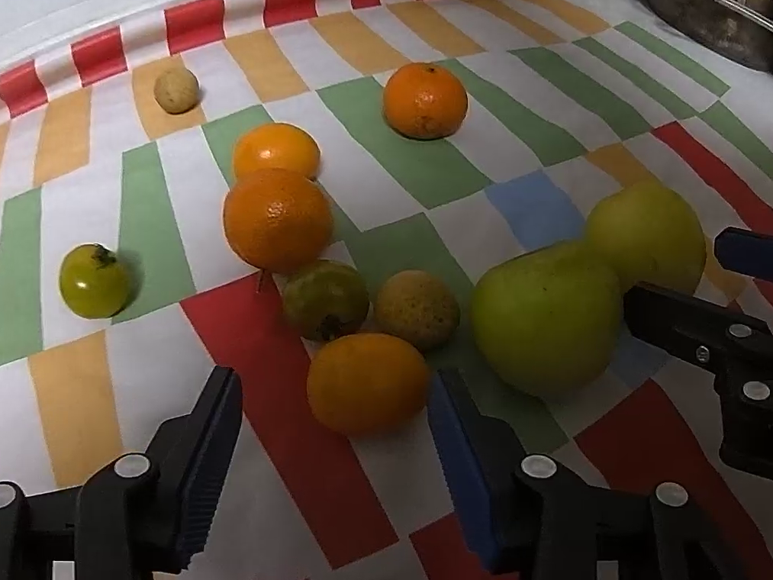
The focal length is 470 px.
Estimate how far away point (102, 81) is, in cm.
30.0
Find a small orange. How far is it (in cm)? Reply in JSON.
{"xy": [366, 382], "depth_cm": 12.3}
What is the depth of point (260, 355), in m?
0.159
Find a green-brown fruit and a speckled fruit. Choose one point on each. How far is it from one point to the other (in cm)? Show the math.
Green-brown fruit: at (326, 298), depth ≈ 14.6 cm
Speckled fruit: at (416, 309), depth ≈ 14.3 cm
Difference across the image ≈ 2.8 cm
Depth difference = 14.6 - 14.3 = 0.3 cm
Straight-line distance = √(difference across the image² + depth difference²) = √(2.8² + 0.3²) = 2.8 cm
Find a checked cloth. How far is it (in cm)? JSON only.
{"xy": [264, 504], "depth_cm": 12.6}
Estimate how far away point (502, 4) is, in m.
0.362
